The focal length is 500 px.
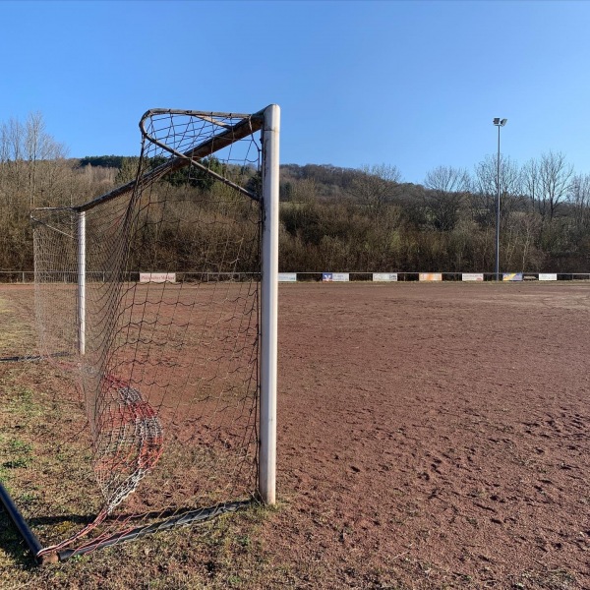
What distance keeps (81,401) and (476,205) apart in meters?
64.7

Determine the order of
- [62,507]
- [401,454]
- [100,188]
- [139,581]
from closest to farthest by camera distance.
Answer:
1. [139,581]
2. [62,507]
3. [401,454]
4. [100,188]

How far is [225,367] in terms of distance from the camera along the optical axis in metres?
8.14

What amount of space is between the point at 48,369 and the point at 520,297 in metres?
24.4

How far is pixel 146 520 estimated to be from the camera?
10.3 feet

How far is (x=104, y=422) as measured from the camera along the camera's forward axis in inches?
194

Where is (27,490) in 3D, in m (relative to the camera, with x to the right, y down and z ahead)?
(-1.89, 1.38, 3.54)

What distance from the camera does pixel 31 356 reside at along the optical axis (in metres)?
8.45

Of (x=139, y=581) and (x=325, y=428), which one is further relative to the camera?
(x=325, y=428)

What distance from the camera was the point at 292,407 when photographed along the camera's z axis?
5930mm

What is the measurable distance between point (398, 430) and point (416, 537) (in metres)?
2.11

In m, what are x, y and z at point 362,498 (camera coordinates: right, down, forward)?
(0.48, 1.44, 3.57)

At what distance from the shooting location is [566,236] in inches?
2221

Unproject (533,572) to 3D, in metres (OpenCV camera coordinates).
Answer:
(1.28, 1.50, 2.70)

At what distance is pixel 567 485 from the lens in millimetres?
3832

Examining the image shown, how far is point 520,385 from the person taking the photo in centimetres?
716

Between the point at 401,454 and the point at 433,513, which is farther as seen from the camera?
the point at 401,454

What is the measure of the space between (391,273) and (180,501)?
4212 centimetres

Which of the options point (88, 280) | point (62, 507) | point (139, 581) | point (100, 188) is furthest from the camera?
point (100, 188)

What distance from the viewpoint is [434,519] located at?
10.7 ft

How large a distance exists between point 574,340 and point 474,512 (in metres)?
9.73

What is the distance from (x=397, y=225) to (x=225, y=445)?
51338mm

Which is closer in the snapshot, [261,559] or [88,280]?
[261,559]
